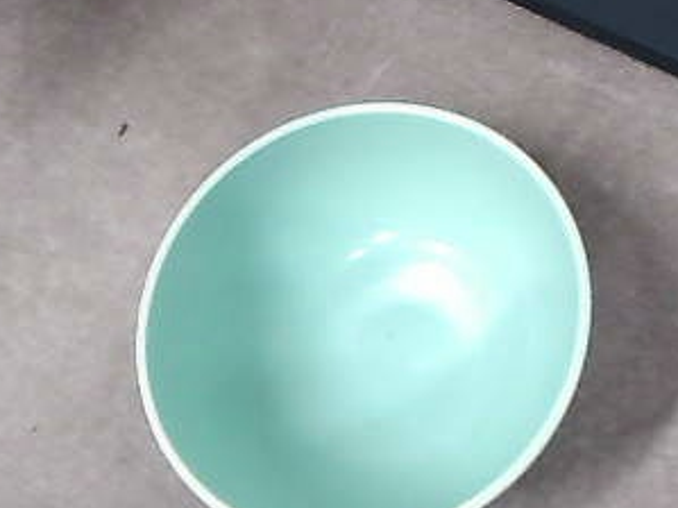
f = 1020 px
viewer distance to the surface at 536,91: 330mm.
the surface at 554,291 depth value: 264mm.
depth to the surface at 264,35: 371mm.
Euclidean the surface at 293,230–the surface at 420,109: 56mm.
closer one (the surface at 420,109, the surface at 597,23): The surface at 420,109.
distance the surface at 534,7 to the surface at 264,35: 95mm.
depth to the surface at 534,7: 338mm.
